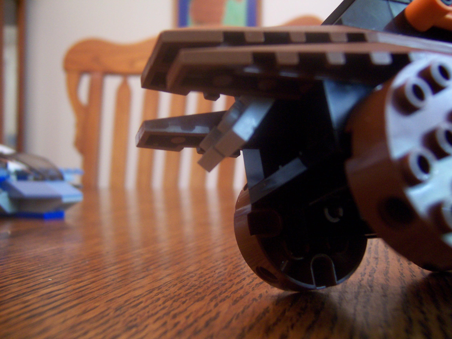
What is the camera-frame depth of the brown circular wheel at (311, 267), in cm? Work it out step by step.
Edges: (235, 206), (361, 261)
Physical span across the view ≈ 3.4 cm
Apparent span = √((361 − 235)² + (261 − 206)²) = 137 px
Focal length ≈ 430 px
Distance = focal length × physical span ÷ apparent span = 430 × 3.4 ÷ 137 = 10.7 cm
